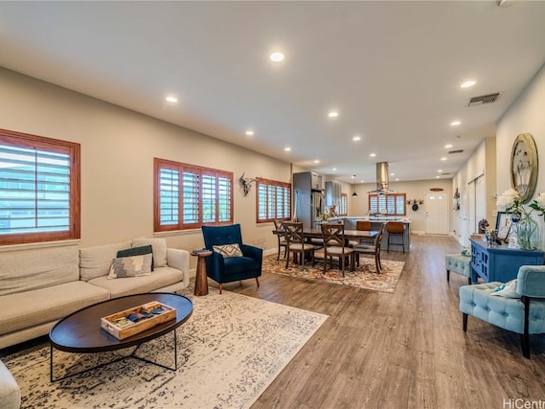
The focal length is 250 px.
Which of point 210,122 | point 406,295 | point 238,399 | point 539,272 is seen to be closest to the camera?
point 238,399

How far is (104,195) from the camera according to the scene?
3.68 m

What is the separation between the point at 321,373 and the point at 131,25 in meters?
3.31

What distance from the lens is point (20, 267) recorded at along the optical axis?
2.73 m

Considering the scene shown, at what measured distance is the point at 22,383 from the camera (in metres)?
1.96

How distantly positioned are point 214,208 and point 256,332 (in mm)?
3263

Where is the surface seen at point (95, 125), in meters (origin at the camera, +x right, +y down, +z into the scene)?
(-2.51, -1.11, 3.60)

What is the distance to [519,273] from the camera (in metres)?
2.23

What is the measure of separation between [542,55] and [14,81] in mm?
5704

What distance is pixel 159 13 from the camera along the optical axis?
2.00 m

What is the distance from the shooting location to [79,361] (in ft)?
7.37

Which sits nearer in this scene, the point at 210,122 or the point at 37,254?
the point at 37,254

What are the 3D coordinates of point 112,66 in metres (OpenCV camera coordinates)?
(-1.75, -1.51, 2.77)

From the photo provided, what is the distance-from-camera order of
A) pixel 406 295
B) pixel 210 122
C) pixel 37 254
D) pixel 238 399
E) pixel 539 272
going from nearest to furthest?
1. pixel 238 399
2. pixel 539 272
3. pixel 37 254
4. pixel 406 295
5. pixel 210 122

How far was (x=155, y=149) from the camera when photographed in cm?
439

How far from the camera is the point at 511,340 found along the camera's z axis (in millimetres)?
2511

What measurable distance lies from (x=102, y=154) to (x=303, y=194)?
5.77 meters

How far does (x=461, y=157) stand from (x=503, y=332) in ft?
21.1

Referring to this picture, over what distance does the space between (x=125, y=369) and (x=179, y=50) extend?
2943 millimetres

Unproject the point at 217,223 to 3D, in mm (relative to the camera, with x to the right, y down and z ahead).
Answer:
(-1212, 428, 5610)

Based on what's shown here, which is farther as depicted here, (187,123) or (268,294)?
(187,123)

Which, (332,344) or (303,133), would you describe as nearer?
(332,344)

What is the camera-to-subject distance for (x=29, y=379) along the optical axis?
201cm
